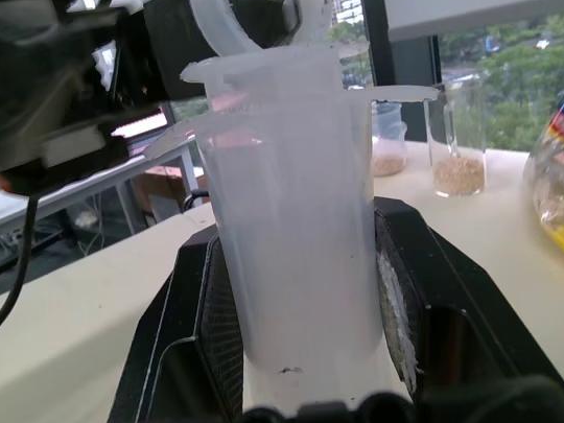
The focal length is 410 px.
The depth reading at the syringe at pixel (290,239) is 3 in.
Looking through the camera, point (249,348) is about 3 in away.
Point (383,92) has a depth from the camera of 3 in.
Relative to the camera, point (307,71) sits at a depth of 3 in.
